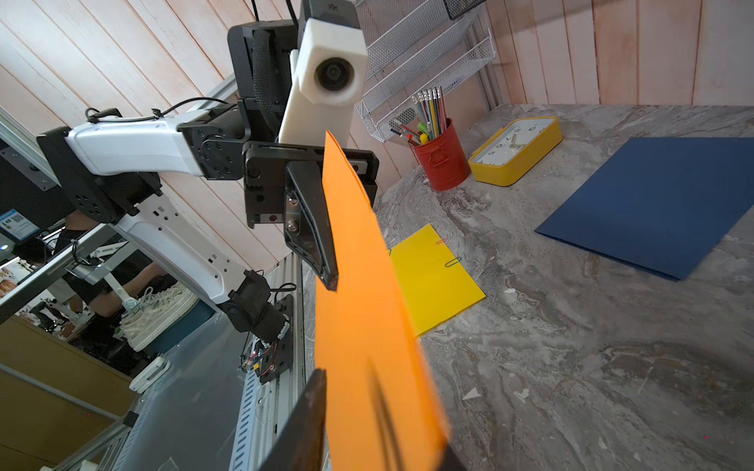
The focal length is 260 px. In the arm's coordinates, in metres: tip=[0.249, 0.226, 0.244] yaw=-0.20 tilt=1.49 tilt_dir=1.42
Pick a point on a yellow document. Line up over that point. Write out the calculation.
Yellow document: at (432, 281)
Where the gripper would land: below the picture
Error right in the picture ≈ -0.011 m
Error up in the picture ≈ 0.274 m
Picture right, in the arm's axes = (cos(yaw), sin(yaw)) = (cos(-0.20), sin(-0.20)) = (0.980, -0.199)
Picture up, in the arm's axes = (-sin(yaw), cos(yaw)) = (0.199, 0.980)
Move = error right × picture right + error up × picture up = -0.011 × (0.980, -0.199) + 0.274 × (0.199, 0.980) = (0.044, 0.271) m
New position = tip + move = (0.249, 0.226) + (0.044, 0.271) = (0.293, 0.497) m
Distance to move = √(0.044² + 0.271²) = 0.275 m
Lined up already (within 0.02 m)? 0.275 ≥ 0.02, so no
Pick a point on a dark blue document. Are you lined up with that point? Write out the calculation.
Dark blue document: at (652, 203)
Where the gripper would land: below the picture
Error right in the picture ≈ 0.270 m
Error up in the picture ≈ 0.236 m
Picture right, in the arm's axes = (cos(yaw), sin(yaw)) = (cos(-0.20), sin(-0.20)) = (0.980, -0.199)
Picture up, in the arm's axes = (-sin(yaw), cos(yaw)) = (0.199, 0.980)
Move = error right × picture right + error up × picture up = 0.270 × (0.980, -0.199) + 0.236 × (0.199, 0.980) = (0.312, 0.178) m
New position = tip + move = (0.249, 0.226) + (0.312, 0.178) = (0.561, 0.404) m
Distance to move = √(0.312² + 0.178²) = 0.359 m
Lined up (within 0.02 m)? 0.359 ≥ 0.02, so no
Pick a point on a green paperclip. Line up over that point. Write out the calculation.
Green paperclip: at (451, 262)
Where the gripper would land: below the picture
Error right in the picture ≈ 0.028 m
Error up in the picture ≈ 0.293 m
Picture right, in the arm's axes = (cos(yaw), sin(yaw)) = (cos(-0.20), sin(-0.20)) = (0.980, -0.199)
Picture up, in the arm's axes = (-sin(yaw), cos(yaw)) = (0.199, 0.980)
Move = error right × picture right + error up × picture up = 0.028 × (0.980, -0.199) + 0.293 × (0.199, 0.980) = (0.086, 0.282) m
New position = tip + move = (0.249, 0.226) + (0.086, 0.282) = (0.335, 0.508) m
Distance to move = √(0.086² + 0.282²) = 0.295 m
Lined up already (within 0.02 m)? 0.295 ≥ 0.02, so no
